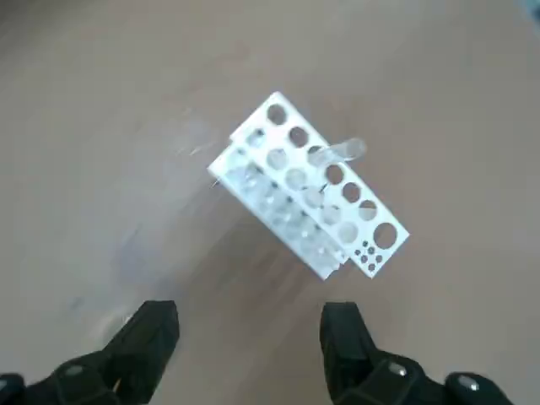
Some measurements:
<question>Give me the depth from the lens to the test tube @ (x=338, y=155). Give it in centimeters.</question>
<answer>29.3</answer>
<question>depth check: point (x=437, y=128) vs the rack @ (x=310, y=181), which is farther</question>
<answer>point (x=437, y=128)</answer>
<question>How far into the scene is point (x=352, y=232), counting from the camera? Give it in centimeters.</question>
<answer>35.9</answer>
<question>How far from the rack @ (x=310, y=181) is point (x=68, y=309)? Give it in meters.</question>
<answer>0.318</answer>
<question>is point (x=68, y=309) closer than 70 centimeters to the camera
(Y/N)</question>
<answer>Y.</answer>
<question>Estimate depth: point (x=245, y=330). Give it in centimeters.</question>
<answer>42.8</answer>
